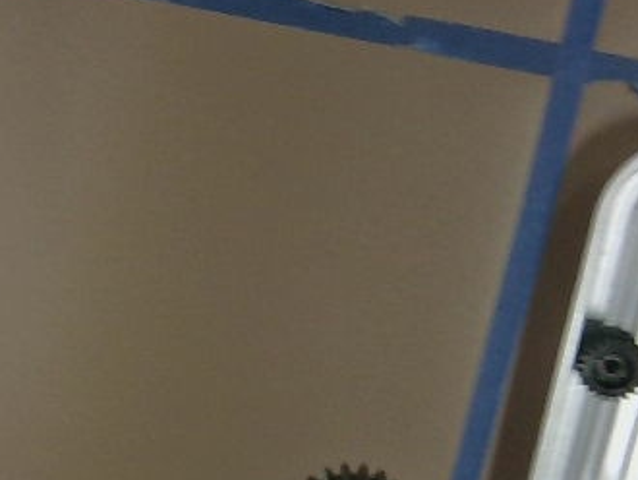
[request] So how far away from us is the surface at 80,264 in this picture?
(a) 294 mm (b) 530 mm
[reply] (a)
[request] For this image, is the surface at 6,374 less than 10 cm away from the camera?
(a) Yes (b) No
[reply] (b)
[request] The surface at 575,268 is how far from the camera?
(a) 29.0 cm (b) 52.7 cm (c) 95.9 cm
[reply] (a)
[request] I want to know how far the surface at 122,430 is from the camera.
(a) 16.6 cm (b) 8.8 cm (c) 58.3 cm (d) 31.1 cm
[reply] (d)
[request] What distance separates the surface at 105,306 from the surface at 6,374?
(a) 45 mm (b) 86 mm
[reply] (a)
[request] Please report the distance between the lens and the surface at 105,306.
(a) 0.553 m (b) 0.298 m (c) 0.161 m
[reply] (b)
